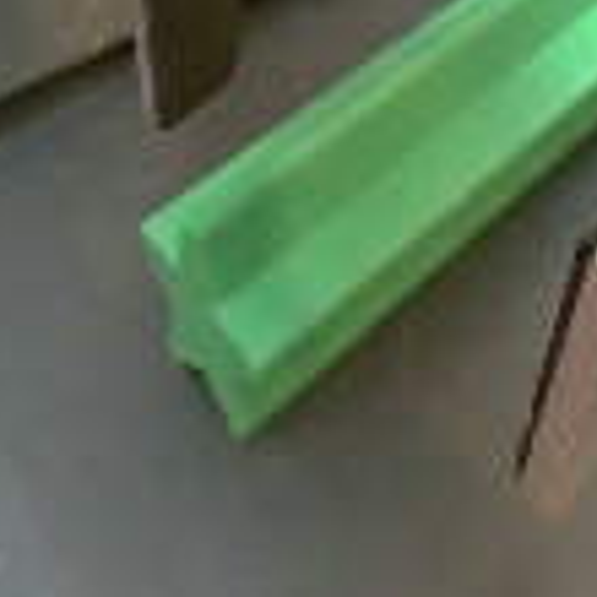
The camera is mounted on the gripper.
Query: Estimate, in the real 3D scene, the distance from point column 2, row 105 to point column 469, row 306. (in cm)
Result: 11.2
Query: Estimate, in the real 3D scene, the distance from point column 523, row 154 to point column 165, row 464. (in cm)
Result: 8.3
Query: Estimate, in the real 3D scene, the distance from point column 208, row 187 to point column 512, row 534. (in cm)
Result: 7.0
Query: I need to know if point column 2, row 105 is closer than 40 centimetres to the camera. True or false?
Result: True.
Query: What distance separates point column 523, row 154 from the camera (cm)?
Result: 17.1
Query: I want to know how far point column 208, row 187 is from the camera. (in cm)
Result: 14.8
